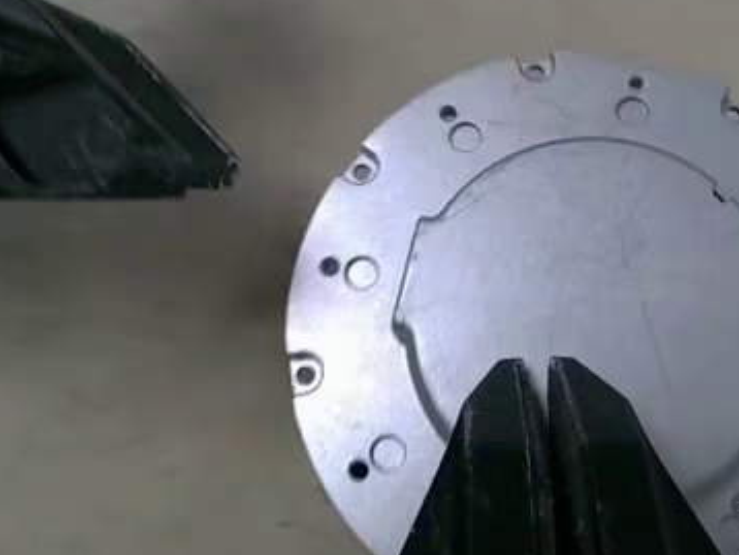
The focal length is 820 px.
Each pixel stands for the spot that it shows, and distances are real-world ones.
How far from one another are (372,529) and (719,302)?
0.055 m

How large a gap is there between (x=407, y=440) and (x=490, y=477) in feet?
0.112

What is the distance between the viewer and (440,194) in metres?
0.116

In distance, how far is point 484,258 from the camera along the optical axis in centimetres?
11.2

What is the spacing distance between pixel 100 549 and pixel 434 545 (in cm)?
10.4

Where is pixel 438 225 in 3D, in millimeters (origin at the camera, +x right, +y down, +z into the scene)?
(10, -7, 115)

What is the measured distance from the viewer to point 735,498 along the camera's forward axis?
3.94 inches

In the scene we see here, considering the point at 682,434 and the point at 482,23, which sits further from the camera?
the point at 482,23

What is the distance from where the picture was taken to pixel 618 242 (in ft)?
0.363

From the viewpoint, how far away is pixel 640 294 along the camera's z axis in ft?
0.354

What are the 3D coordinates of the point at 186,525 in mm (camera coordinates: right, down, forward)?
(-33, 46, 155)

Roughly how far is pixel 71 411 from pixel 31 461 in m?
0.011

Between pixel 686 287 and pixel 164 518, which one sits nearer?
pixel 686 287

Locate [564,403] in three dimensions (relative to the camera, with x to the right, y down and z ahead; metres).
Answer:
(0.022, 0.014, 0.088)

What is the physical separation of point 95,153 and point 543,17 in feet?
0.418

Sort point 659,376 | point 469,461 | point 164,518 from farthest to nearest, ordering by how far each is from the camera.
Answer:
point 164,518 → point 659,376 → point 469,461

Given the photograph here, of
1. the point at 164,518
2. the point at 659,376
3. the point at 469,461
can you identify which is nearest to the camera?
the point at 469,461

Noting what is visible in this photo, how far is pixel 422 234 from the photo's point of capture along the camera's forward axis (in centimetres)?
11.5

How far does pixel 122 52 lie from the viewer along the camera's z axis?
115mm

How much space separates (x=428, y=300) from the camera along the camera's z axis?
0.363ft

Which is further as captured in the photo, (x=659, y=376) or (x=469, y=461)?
(x=659, y=376)

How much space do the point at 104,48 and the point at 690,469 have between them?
0.310 ft

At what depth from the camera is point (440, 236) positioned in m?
0.114
